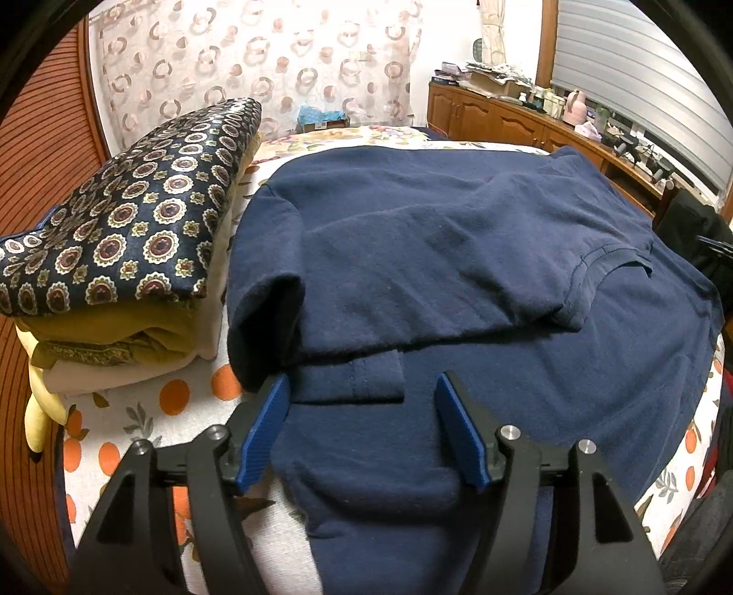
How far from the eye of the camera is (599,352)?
12.7 centimetres

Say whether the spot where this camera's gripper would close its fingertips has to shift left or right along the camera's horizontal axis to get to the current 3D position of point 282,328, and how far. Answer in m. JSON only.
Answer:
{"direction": "left", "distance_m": 0.033}

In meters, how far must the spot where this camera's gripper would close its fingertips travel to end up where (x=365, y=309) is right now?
0.033

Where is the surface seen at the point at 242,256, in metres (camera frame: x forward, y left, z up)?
(0.141, 0.066, 0.026)

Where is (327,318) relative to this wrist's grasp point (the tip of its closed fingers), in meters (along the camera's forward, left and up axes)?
(0.001, 0.017, 0.028)

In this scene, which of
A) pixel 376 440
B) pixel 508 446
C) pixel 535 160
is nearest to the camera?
pixel 508 446

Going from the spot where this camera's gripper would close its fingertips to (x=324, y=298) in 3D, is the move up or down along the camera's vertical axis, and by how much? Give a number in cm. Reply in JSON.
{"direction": "up", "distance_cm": 3.8}

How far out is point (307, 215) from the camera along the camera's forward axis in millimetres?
186

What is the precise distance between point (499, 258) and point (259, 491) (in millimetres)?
177

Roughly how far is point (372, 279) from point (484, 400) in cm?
8.3

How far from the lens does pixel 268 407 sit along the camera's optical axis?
0.088 meters

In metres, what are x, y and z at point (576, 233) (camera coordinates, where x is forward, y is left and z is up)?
(0.193, -0.190, 0.063)

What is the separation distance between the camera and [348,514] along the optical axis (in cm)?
8.6

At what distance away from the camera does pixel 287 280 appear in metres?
0.100

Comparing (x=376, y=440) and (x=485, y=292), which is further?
(x=485, y=292)

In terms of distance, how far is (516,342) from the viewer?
0.447 ft

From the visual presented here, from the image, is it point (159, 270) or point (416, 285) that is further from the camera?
point (416, 285)

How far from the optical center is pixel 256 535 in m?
0.081

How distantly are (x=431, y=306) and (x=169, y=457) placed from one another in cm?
13.1

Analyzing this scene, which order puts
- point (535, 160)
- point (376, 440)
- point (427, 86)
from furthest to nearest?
point (427, 86) → point (535, 160) → point (376, 440)

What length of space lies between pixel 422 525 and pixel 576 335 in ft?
0.450

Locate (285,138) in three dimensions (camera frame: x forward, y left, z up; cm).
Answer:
(113.9, 37.5, 79.4)

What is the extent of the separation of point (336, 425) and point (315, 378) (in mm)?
23

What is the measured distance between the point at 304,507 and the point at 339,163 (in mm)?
256

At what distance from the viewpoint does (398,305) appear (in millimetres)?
140

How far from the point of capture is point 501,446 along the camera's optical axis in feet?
0.218

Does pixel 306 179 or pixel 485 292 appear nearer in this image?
pixel 485 292
